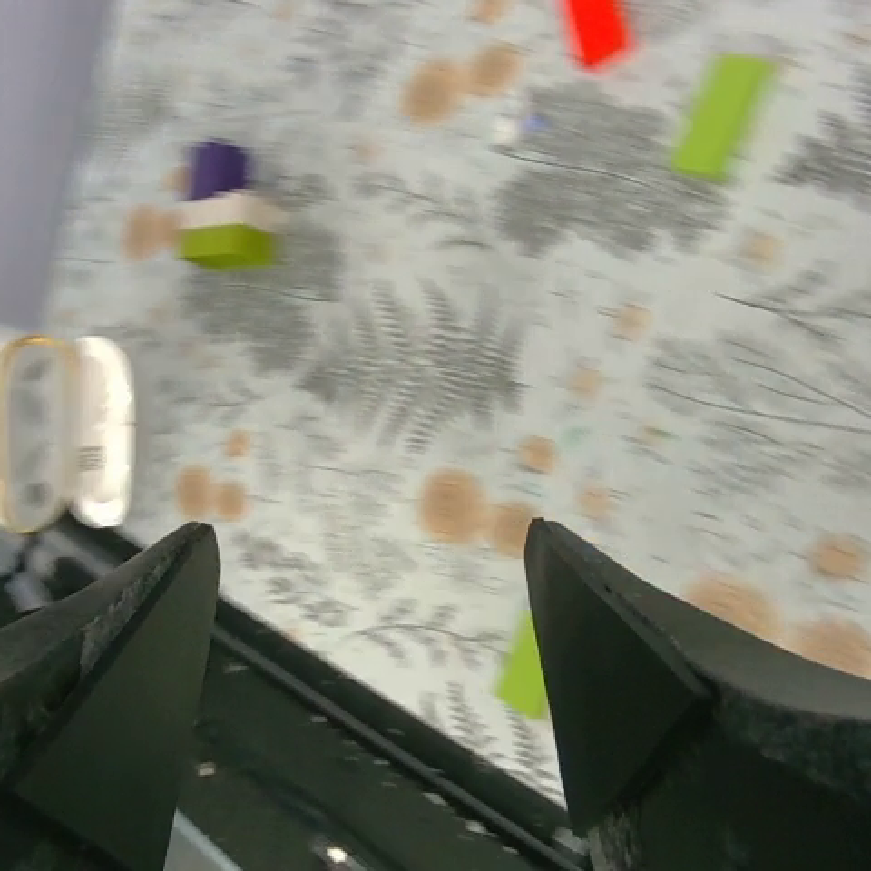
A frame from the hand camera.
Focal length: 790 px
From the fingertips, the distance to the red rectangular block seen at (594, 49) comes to 13.3 in.
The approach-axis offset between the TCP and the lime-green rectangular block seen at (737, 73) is 10.3 in.
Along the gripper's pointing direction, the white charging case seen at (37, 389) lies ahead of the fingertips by 2.1 in.
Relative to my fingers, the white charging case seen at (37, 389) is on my left.
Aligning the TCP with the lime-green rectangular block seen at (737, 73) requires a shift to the right.
